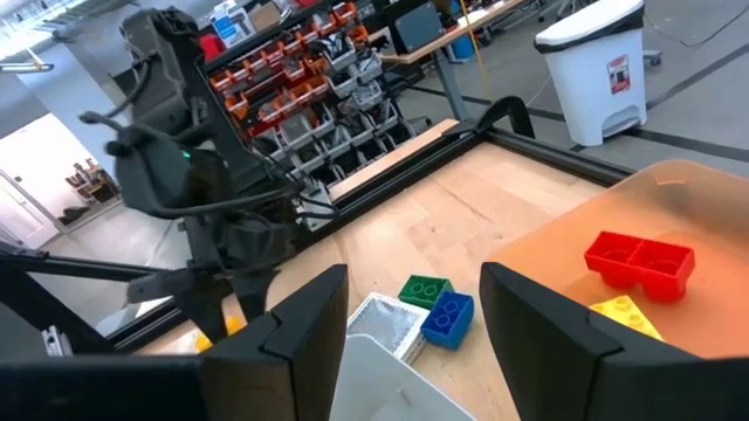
In this camera frame, the fingers aim at the blue brick once they move down.
The blue brick is positioned to the gripper's right.
The scene depth at the blue brick is 34.1 cm.
